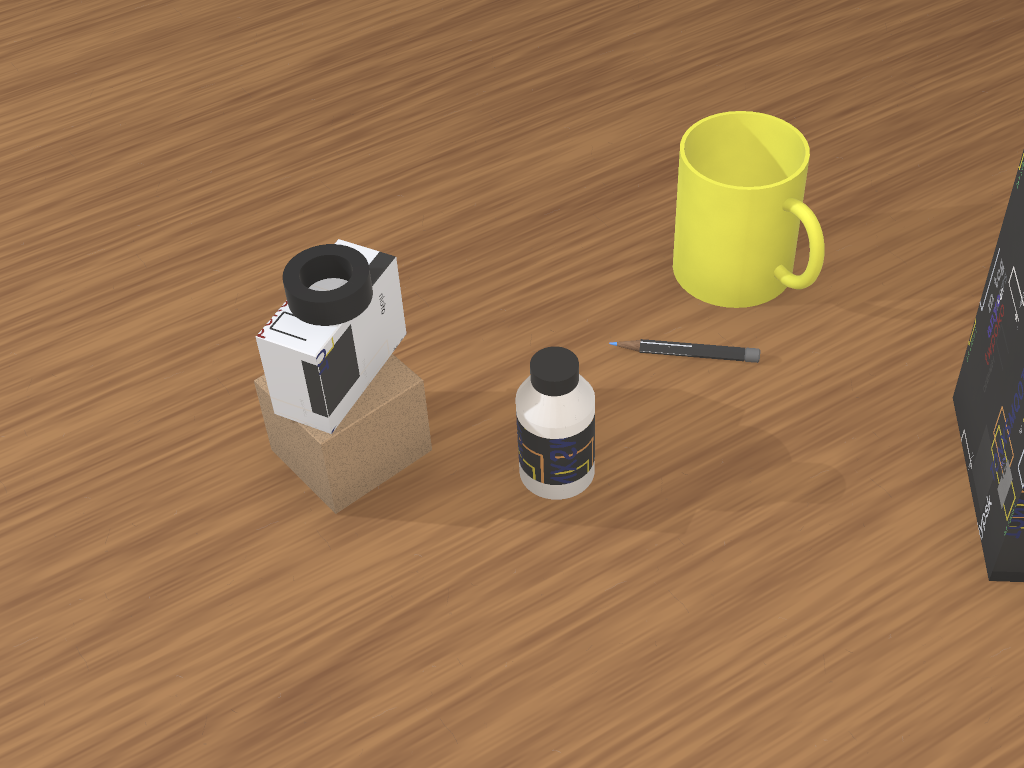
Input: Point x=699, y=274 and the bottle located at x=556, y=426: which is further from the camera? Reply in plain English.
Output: Point x=699, y=274 is more distant.
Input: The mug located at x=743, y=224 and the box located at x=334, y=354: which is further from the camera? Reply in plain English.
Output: The mug is more distant.
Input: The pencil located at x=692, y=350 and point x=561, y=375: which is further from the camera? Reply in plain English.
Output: The pencil located at x=692, y=350 is more distant.
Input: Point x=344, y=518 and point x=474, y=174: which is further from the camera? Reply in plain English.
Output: Point x=474, y=174 is more distant.
